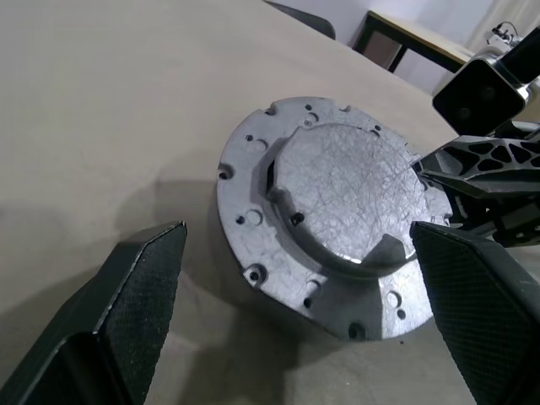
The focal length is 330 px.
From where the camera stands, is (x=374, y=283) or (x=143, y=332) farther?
(x=374, y=283)

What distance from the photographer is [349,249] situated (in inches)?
4.33

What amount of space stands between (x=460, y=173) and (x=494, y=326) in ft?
0.36

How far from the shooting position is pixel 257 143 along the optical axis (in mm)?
128

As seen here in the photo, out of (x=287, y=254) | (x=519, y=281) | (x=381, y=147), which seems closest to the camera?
(x=519, y=281)

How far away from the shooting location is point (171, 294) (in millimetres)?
90

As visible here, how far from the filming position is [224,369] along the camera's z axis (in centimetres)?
11.0

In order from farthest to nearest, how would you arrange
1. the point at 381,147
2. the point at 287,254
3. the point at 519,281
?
1. the point at 381,147
2. the point at 287,254
3. the point at 519,281

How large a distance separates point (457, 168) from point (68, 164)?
18.6 centimetres

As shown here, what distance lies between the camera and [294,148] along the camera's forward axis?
12.2 cm

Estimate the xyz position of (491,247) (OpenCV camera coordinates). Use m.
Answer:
(0.049, 0.009, 0.073)

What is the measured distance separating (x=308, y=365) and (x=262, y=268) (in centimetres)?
4.6

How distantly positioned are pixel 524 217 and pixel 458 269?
104mm

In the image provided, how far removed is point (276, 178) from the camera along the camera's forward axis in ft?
0.38

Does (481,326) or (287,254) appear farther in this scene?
(287,254)

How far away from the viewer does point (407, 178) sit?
135 millimetres

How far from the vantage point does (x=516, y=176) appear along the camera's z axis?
14.6 cm

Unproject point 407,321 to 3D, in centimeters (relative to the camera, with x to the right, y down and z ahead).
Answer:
(4.6, 3.9, 11.2)

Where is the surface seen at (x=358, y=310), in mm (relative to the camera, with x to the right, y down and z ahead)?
(28, 34, 108)

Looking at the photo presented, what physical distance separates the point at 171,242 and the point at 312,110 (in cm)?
9.2

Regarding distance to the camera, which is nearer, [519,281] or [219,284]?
[519,281]

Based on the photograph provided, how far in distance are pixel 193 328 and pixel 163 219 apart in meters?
0.06

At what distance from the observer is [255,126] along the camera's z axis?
131mm
